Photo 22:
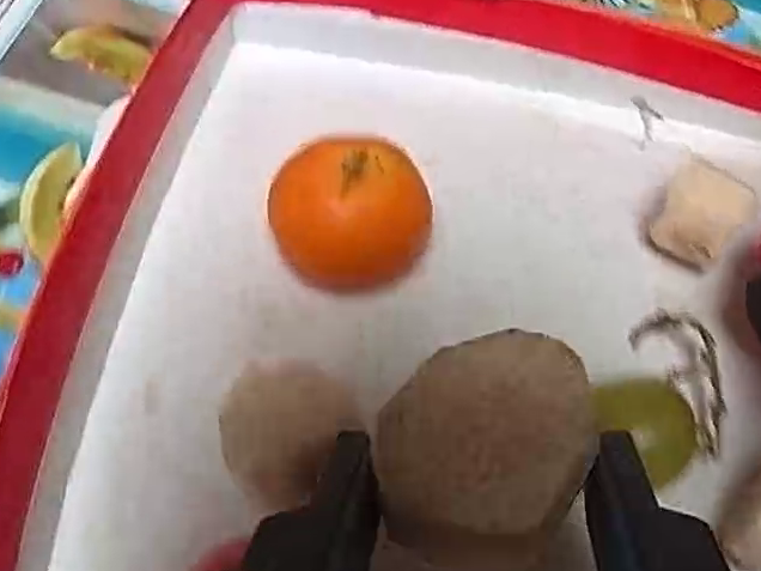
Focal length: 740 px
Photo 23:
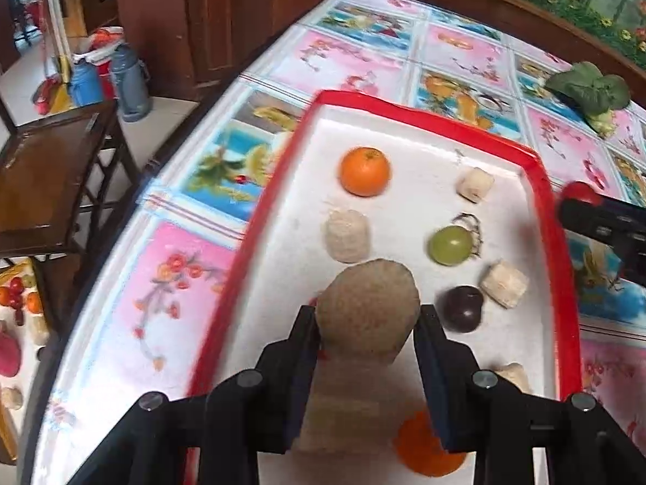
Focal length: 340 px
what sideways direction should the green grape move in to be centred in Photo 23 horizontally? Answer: left
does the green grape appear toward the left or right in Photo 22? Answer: right
